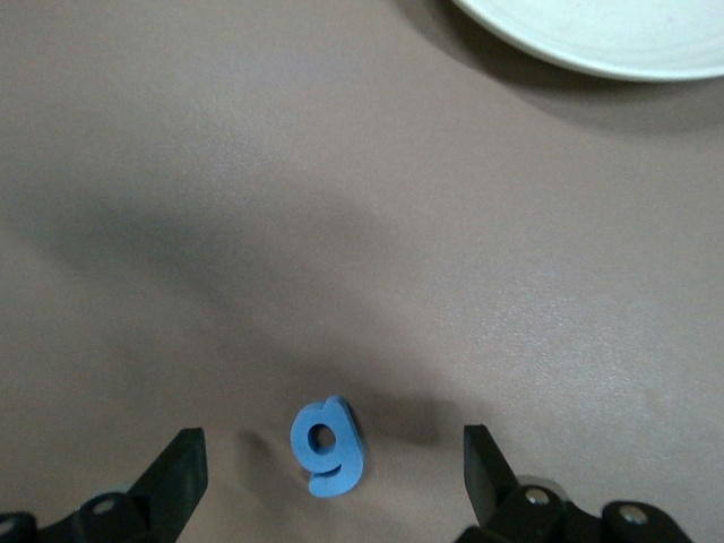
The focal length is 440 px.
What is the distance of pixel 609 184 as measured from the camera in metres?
0.165

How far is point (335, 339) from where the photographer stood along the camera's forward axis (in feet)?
0.553

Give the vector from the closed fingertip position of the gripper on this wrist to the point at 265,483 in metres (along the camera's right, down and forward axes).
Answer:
(-0.028, 0.022, 0.004)

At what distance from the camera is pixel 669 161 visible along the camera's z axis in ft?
0.540

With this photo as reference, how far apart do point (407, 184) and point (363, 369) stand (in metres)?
0.073

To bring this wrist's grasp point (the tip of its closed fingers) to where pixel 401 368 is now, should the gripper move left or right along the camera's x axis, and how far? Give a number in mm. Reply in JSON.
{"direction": "right", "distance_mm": 25}

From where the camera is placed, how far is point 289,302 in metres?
0.170

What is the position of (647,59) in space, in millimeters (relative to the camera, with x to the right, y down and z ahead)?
(98, -74, 150)

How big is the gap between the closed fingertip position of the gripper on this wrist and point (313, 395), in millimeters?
16

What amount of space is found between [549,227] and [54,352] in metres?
0.201

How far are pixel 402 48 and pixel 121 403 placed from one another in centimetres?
17.8

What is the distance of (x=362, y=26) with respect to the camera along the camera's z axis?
0.172 m

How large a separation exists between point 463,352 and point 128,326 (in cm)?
13.2

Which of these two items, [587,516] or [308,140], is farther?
[308,140]

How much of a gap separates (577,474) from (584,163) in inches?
4.63

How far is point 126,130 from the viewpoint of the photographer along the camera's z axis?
175 mm

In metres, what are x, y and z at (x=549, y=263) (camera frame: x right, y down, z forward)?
(0.070, -0.004, 0.166)

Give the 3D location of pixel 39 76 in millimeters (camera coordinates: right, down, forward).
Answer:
(-134, -81, 178)

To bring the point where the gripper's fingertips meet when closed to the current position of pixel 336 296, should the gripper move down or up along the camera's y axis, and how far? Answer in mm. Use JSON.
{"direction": "up", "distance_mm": 51}

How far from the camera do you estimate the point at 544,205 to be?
0.166m

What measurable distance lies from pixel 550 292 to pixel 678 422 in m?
0.067

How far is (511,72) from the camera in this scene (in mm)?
168

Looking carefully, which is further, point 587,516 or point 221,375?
point 221,375

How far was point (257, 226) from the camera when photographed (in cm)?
17.1
